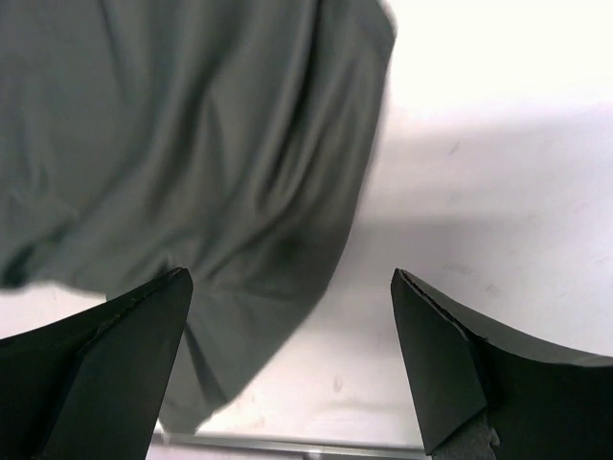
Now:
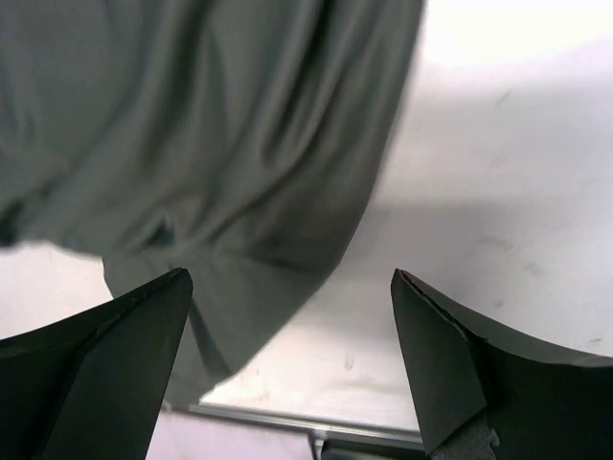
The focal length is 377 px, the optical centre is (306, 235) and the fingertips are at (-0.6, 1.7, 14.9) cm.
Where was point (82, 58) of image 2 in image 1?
[96, 121]
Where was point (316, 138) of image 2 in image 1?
[302, 185]
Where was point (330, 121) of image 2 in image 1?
[314, 171]
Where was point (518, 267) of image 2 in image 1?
[480, 289]
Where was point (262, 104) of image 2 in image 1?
[256, 159]
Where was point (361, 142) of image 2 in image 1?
[340, 187]
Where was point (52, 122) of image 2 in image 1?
[65, 174]
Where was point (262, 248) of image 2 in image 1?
[257, 282]
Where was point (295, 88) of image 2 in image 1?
[284, 145]
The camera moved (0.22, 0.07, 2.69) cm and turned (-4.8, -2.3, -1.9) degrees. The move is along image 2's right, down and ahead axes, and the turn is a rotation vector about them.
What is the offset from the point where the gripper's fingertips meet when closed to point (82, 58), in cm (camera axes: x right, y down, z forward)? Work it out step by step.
In image 1: (96, 121)
Lens distortion: small
With the camera's turn undone = (96, 121) rotated by (4.8, 2.3, 1.9) degrees = (114, 82)
Shift in x = 114 - 82 = 32 px
Pixels from centre = 114 - 306 = -192 px
Depth = (focal length · move right - pixels from centre · move ahead) / shift = (377 · 0.22 - (-192) · 2.69) / 32 = (82.94 - (-516.48)) / 32 = 599.42 / 32 = 18.7 cm
Right of the camera ≈ -11.3 cm
Down from the camera ≈ -8.9 cm
From the fingertips = (right, down, depth) - fingertips = (-11.3, -8.9, 18.7) - (-0.6, 1.7, 14.9) = (-10.7, -10.6, 3.8) cm
If I closed now, would that point be between the fingertips? no
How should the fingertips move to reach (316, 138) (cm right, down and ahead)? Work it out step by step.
In image 1: (302, 185)
Lens distortion: small
With the camera's turn undone = (302, 185) rotated by (4.8, 2.3, 1.9) degrees = (319, 153)
Shift in y = 153 - 138 = 15 px
Pixels from centre = 153 - 235 = -82 px
Depth = (focal length · move down - pixels from centre · move ahead) / shift = (377 · 0.07 - (-82) · 2.69) / 15 = (26.39 - (-220.58)) / 15 = 246.97 / 15 = 16.5 cm
Right of the camera = (x - centre x) · depth / focal length = (316 - 306) · 16.5 / 377 = 0.4 cm
Down from the camera = (y - centre y) · depth / focal length = (138 - 235) · 16.5 / 377 = -4.2 cm
From the fingertips = (right, down, depth) - fingertips = (0.4, -4.2, 16.5) - (-0.6, 1.7, 14.9) = (1.0, -5.9, 1.6) cm
If I closed now, would that point be between the fingertips? no
